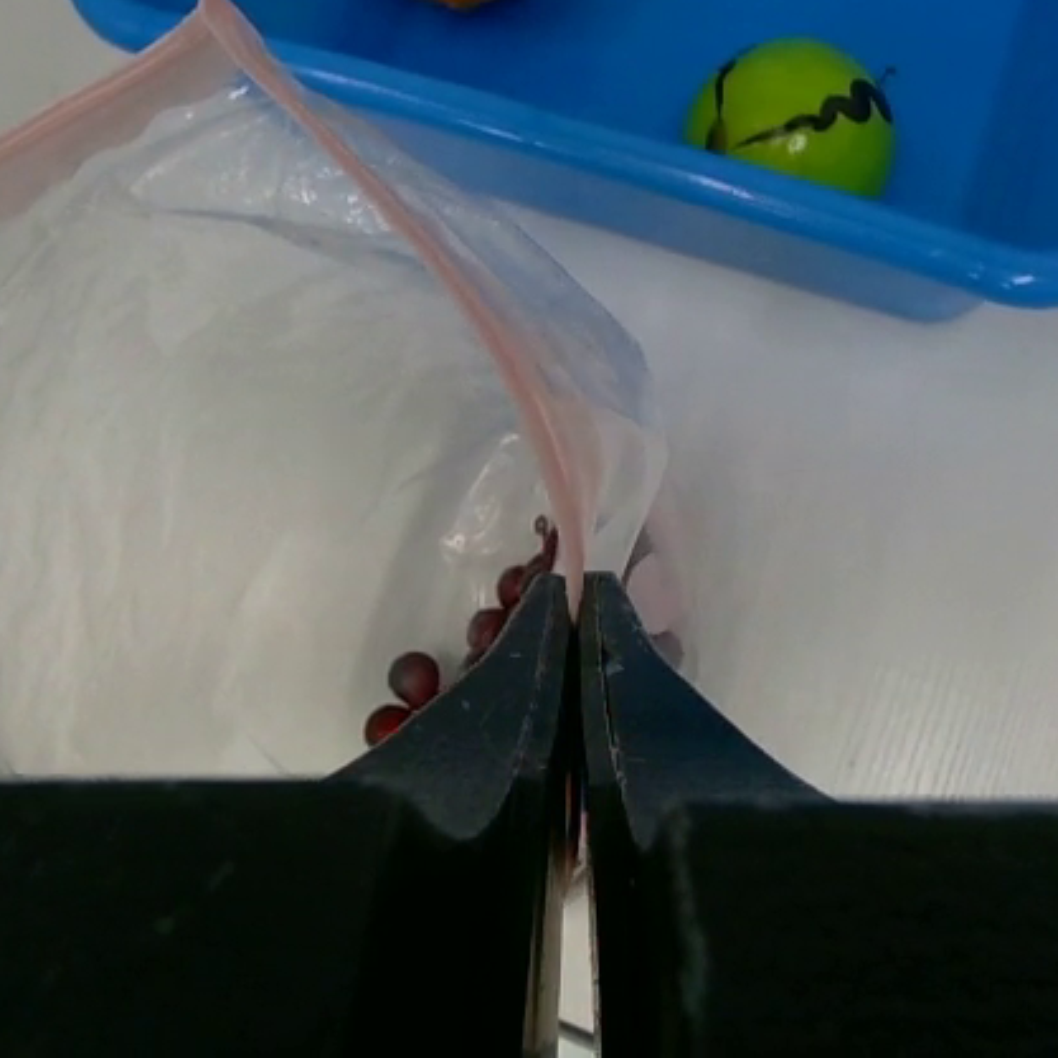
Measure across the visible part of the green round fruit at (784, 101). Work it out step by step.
True size ≈ 7.2 cm
Edges: (712, 81), (895, 134)
Size in pixels = √((895 − 712)² + (134 − 81)²) = 191 px
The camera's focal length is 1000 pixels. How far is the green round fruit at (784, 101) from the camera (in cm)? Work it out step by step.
Depth = focal length × true size ÷ size in pixels = 1000 × 7.2 ÷ 191 = 37.7 cm
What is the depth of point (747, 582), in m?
0.408
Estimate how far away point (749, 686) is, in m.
0.399
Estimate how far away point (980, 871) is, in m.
0.032
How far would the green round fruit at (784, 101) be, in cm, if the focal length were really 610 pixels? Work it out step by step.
Depth = focal length × true size ÷ size in pixels = 610 × 7.2 ÷ 191 = 23.0 cm
